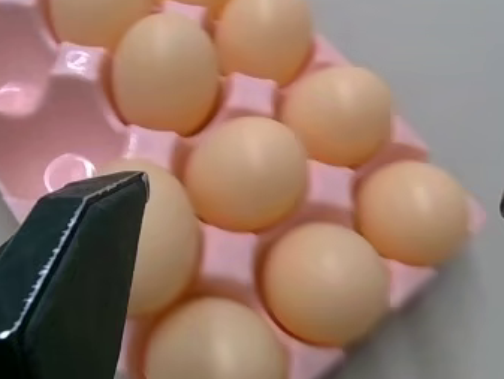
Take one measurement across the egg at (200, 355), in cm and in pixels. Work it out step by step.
Real size ≈ 4.1 cm
Edges: (145, 355), (286, 355)
Size in pixels = 286 - 145 = 141 px
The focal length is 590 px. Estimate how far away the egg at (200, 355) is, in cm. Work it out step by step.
Depth = focal length * real size / size in pixels = 590 * 4.1 / 141 = 17.2 cm
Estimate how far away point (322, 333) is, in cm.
18.3
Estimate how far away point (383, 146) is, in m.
0.23
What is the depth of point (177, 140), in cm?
20.9
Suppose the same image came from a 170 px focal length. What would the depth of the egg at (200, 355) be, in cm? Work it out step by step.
Depth = focal length * real size / size in pixels = 170 * 4.1 / 141 = 4.9 cm
